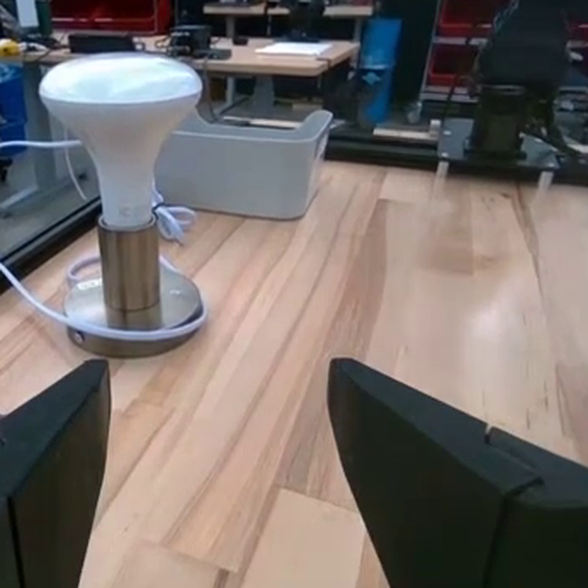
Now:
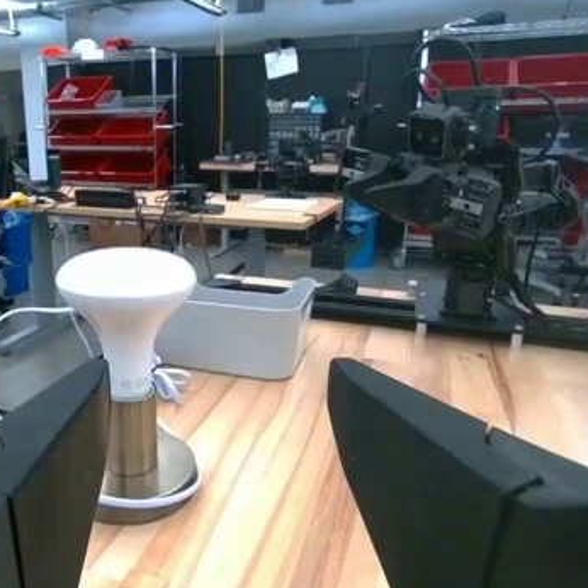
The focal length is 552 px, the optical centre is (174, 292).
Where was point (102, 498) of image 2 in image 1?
[104, 333]
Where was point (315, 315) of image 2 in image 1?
[329, 155]
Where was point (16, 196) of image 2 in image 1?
[4, 43]
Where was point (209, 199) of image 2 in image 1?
[215, 44]
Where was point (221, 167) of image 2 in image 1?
[227, 10]
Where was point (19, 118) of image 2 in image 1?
out of view
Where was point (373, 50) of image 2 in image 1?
out of view
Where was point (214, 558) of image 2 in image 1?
[220, 388]
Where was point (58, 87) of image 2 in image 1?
out of view
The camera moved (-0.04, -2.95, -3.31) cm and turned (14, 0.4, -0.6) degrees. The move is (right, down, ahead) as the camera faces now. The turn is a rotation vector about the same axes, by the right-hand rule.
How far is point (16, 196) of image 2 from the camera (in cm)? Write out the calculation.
In image 1: (4, 43)
Lens distortion: small
Corrected for the turn = (4, 43) rotated by (-14, -0.4, 0.6) degrees = (14, 190)
Parallax in y = 190 - 196 = -6 px, too small to triangulate
Estimated depth ≈ 262.5 cm
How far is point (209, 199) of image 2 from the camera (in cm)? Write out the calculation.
In image 1: (215, 44)
Lens distortion: small
Corrected for the turn = (215, 44) rotated by (-14, -0.4, 0.6) degrees = (210, 193)
Parallax in y = 193 - 199 = -6 px, too small to triangulate
Estimated depth ≈ 255.5 cm
